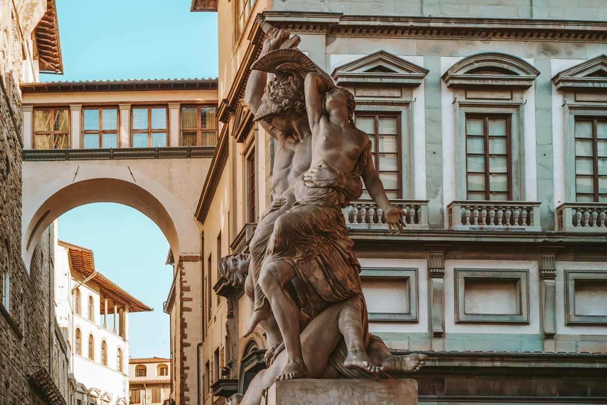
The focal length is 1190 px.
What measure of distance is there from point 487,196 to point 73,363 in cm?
5038

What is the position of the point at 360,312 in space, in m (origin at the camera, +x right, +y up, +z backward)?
(0.34, -0.65, -7.09)

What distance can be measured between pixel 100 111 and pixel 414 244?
1749cm

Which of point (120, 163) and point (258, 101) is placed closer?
point (258, 101)

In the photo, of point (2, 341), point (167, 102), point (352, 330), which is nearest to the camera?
point (352, 330)

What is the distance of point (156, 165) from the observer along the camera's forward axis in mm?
38438

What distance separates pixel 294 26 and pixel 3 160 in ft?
34.8

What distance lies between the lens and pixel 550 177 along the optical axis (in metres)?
23.7

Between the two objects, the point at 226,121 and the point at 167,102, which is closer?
the point at 226,121

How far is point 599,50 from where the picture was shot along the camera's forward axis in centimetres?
2428

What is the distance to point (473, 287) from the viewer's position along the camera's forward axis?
77.5ft

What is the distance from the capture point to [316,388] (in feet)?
22.3

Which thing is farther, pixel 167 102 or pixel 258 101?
pixel 167 102

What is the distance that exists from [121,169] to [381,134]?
16113 millimetres

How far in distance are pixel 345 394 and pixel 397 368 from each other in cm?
33

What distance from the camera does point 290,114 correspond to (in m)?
7.67

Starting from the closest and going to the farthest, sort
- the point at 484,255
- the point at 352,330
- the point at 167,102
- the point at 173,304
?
the point at 352,330
the point at 484,255
the point at 167,102
the point at 173,304

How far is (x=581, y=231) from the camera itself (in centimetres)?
2323

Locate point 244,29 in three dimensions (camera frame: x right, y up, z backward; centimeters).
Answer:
(-134, 395, -2717)

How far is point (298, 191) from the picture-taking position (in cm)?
741

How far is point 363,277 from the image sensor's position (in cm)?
2317

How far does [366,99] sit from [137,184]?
53.2ft

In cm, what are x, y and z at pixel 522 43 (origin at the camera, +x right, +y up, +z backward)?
(445, 322, -2414)
